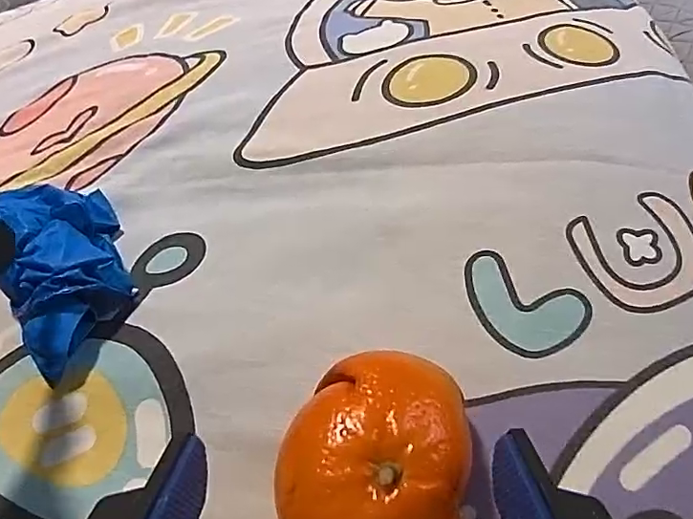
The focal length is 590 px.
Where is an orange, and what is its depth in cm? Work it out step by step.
Location: (370, 476)
Edges: (274, 486), (465, 486)
Apparent span = 465 - 274 = 191 px
Actual span ≈ 4.2 cm
Distance = focal length * actual span / apparent span = 590 * 4.2 / 191 = 13.0 cm
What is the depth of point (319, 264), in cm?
21.1
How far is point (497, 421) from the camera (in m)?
0.158
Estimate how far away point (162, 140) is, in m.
0.285
